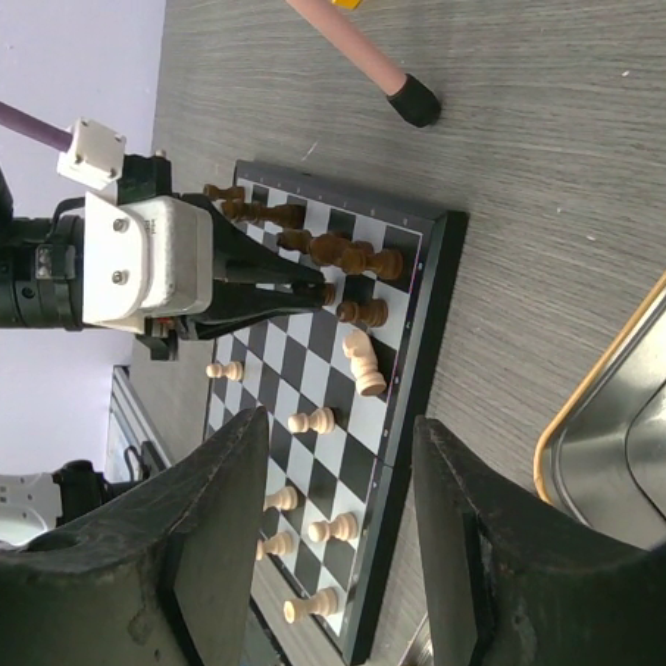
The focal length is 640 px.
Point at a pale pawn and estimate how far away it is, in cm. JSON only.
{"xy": [321, 603], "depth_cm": 40.1}
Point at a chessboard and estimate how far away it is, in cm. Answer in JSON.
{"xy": [343, 466], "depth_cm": 39.6}
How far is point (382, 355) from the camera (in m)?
0.360
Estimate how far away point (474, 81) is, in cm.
31.9
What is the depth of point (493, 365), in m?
0.311
